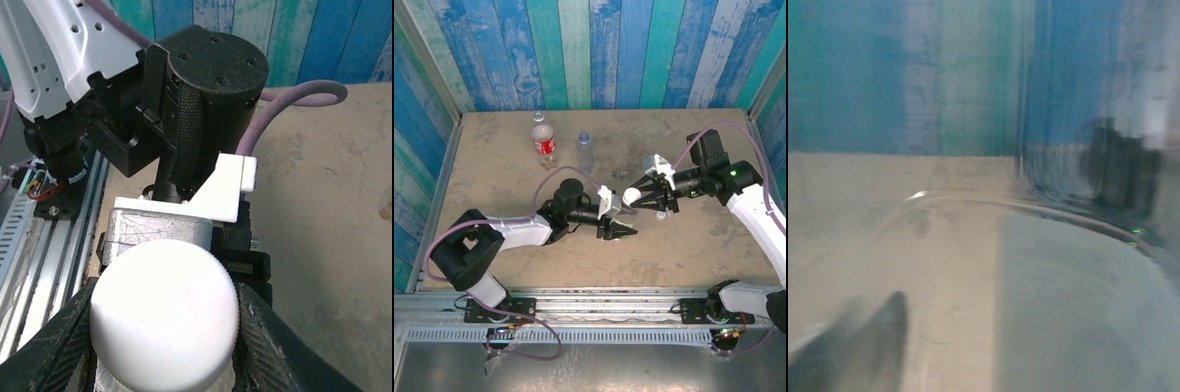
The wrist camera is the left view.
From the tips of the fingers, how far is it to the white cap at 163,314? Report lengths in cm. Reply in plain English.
That's about 1.5 cm.

